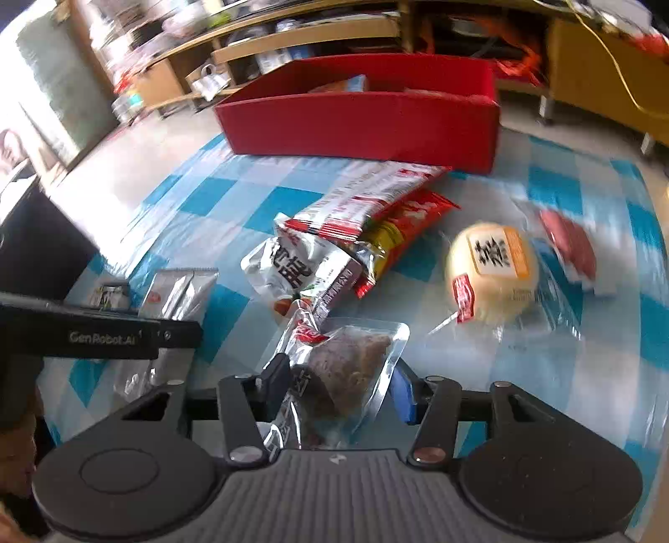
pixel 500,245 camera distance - 15.4 centimeters
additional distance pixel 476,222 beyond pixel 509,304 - 6.7 centimeters
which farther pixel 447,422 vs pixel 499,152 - Pixel 499,152
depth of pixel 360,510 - 4.2 centimeters
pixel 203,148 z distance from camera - 38.5 centimeters
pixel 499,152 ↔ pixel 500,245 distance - 16.6 centimeters
